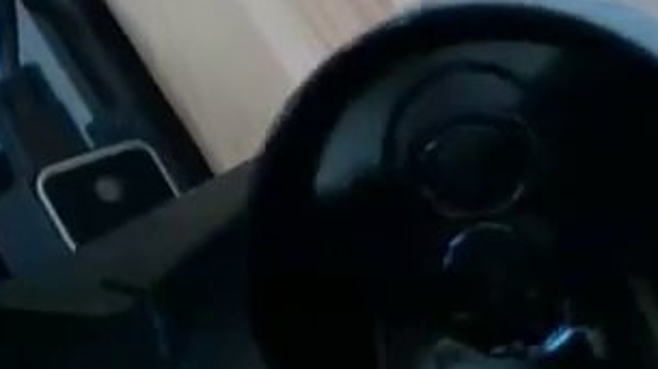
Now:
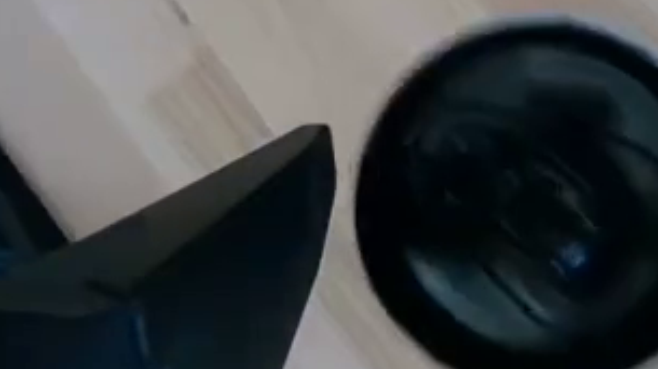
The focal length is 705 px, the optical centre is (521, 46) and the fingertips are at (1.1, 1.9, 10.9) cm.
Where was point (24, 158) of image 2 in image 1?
[123, 8]
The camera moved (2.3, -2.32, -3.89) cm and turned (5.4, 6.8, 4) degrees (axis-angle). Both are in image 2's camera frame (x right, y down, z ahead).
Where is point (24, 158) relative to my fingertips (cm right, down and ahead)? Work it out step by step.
Match in image 1: (123, 8)
Lens distortion: small
Without the rotation = (123, 8) rotated by (-5.4, -6.8, -4) degrees = (4, 107)
Shift in y = 107 - 158 = -51 px
Pixels from centre = 107 - 46 = 61 px
Depth = (focal length * move down - pixels from centre * move ahead) / shift = (705 * (-2.32) - 61 * (-3.89)) / (-51) = (-1635.6 - (-237.29)) / (-51) = -1398.31 / (-51) = 27.4 cm
Right of the camera ≈ -19.5 cm
Down from the camera ≈ 4.4 cm
Offset = (right, down, depth) - fingertips = (-19.5, 4.4, 27.4) - (1.1, 1.9, 10.9) = (-20.6, 2.5, 16.5) cm
Between the fingers? no
